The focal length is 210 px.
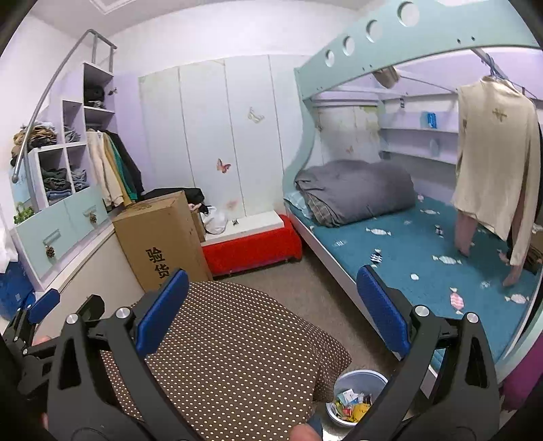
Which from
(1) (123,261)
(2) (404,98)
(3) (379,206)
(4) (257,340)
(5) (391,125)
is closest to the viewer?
(4) (257,340)

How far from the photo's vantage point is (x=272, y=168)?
1839mm

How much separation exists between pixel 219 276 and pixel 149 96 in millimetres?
1702

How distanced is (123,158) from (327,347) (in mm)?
1655

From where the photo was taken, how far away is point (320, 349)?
380 millimetres

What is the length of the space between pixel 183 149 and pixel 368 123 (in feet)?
5.94

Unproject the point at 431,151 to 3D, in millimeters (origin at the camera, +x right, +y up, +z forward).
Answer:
(1303, 476, 1306)

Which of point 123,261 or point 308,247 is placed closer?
point 123,261

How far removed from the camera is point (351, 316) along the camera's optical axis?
111.2cm

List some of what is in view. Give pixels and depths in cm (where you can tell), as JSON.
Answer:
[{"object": "cream garment", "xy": [492, 163]}, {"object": "folded grey quilt", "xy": [353, 192], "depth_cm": 136.1}, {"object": "teal mattress", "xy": [424, 244], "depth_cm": 96.2}, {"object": "pale blue trash bin", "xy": [356, 397]}]

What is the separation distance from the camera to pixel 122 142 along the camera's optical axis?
53.30 inches

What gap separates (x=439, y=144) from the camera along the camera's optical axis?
1.24m

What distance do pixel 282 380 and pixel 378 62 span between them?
114.5 centimetres

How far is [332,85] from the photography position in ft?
3.70

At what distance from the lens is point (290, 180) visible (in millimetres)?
1883

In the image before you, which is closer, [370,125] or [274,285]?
[274,285]

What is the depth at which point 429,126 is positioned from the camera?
1249 mm

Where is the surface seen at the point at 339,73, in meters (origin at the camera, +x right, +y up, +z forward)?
(0.395, 0.809, 1.009)
